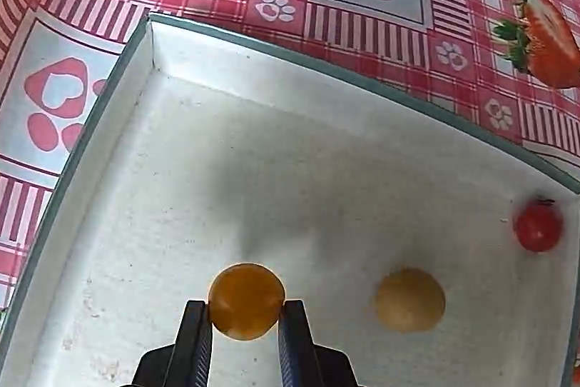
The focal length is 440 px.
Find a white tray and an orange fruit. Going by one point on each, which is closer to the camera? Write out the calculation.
White tray: at (163, 28), depth ~ 15.9 cm
Orange fruit: at (245, 299), depth ~ 11.5 cm
Comparison: 11.5 < 15.9
Answer: orange fruit
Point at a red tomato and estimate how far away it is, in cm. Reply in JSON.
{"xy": [538, 224], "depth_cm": 16.9}
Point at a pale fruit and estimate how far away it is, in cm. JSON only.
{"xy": [409, 299], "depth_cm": 14.6}
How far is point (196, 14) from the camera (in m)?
0.199
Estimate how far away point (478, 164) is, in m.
0.175
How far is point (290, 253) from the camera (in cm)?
16.9
